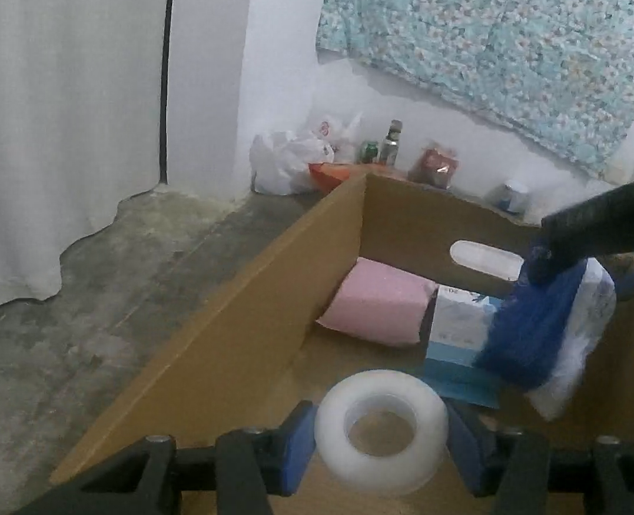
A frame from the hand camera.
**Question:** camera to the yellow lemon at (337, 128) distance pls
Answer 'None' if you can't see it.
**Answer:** None

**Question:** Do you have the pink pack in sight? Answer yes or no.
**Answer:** yes

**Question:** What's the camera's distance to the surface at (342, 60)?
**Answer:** roughly 1.673m

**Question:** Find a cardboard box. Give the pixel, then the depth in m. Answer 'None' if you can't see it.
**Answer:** (236, 319), 0.275m

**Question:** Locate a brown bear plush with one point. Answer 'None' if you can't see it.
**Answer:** None

